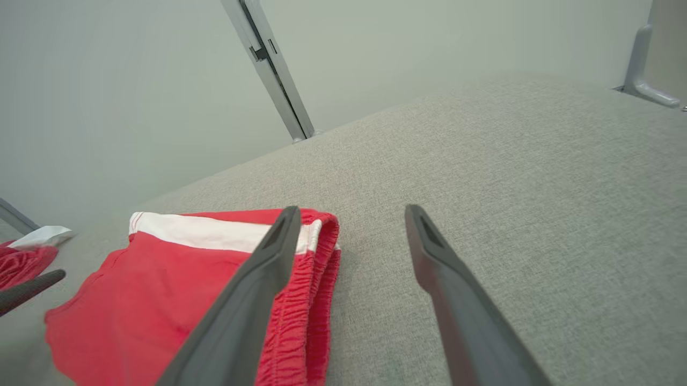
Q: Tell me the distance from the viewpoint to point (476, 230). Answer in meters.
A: Roughly 0.200 m from the viewpoint.
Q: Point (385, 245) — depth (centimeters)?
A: About 21.5 cm.
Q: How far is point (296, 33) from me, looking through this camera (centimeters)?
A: It's roughly 64.8 cm from the lens.
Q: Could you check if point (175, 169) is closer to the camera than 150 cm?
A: Yes.
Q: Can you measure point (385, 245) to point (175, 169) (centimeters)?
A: Roughly 83.6 cm.
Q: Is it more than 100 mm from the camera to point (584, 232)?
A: Yes.
